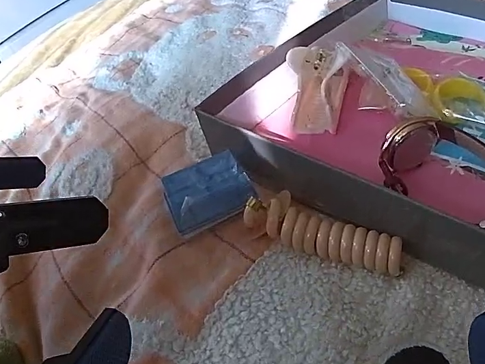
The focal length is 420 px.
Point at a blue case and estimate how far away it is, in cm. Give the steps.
Position in the image: (203, 190)
Edges: (169, 210), (246, 175)
Size in the image = sqrt((246 - 169)**2 + (210 - 175)**2) = 85 px
True size ~ 4.1 cm
Distance from the camera = focal length * true size / size in the image = 420 * 4.1 / 85 = 20.3 cm
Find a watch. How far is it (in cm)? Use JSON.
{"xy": [410, 149], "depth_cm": 20.9}
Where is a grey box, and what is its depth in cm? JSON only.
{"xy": [474, 242], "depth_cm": 15.0}
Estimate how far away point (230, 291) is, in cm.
18.7
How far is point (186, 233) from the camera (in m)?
0.201
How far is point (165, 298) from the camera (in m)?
0.186
